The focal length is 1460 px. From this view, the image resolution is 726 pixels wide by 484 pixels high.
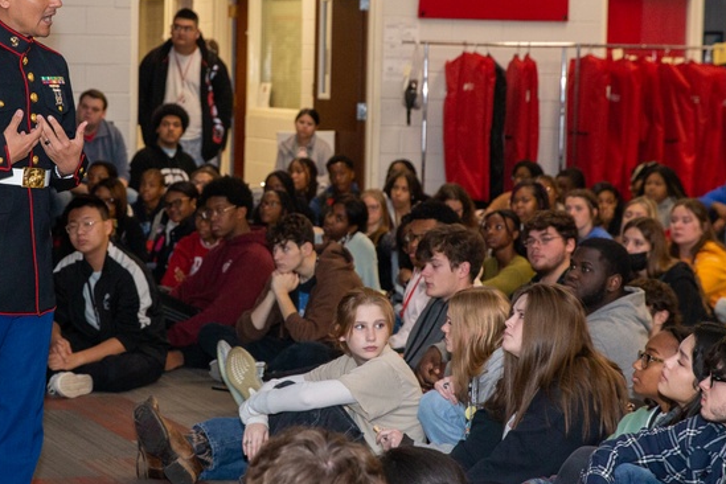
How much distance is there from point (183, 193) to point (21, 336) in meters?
4.87

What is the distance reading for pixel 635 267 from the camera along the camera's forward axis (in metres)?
6.79

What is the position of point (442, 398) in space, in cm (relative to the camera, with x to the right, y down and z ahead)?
(26, 51, 477)

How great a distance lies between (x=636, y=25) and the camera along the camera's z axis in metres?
11.9

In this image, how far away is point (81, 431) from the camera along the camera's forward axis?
20.2 feet

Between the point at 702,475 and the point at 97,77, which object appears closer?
the point at 702,475

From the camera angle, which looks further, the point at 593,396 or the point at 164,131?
the point at 164,131

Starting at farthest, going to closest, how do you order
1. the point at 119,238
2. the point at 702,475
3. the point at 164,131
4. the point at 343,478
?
the point at 164,131, the point at 119,238, the point at 702,475, the point at 343,478

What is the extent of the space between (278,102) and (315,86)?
1109 millimetres

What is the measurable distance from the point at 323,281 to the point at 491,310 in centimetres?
209

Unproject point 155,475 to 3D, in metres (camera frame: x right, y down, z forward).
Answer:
(-0.76, 0.86, 5.35)

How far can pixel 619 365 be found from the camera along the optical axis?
17.5 feet

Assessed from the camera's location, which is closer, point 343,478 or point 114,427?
point 343,478

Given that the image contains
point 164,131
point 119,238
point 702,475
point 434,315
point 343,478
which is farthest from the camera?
point 164,131

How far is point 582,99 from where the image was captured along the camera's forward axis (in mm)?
11276

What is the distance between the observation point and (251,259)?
7.47m

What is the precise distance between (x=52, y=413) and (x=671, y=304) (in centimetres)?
274

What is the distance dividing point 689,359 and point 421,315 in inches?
80.0

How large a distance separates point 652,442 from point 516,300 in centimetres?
63

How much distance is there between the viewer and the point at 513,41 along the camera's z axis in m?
11.3

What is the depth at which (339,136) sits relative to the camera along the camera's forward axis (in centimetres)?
1143

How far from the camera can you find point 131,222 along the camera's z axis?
27.5ft

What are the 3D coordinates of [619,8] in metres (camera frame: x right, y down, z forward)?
(2.04, -1.86, 11.80)
